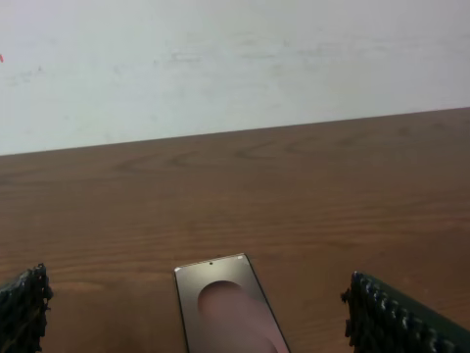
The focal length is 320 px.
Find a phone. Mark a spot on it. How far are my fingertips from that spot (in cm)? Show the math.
Where the fingertips would meet: at (201, 289), depth: about 9.5 cm
Phone: at (229, 322), depth: about 27.4 cm
Forward = object depth - fingertip depth = 27.4 - 9.5 = 17.9 cm
Right of the fingertips: about 2.2 cm
Down from the fingertips: about 9.1 cm
Total distance = sqrt(forward^2 + right^2 + down^2) = sqrt(17.9^2 + 2.2^2 + 9.1^2) = 20.2 cm
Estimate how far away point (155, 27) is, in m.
0.53
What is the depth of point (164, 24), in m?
0.53
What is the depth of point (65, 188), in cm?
47.0
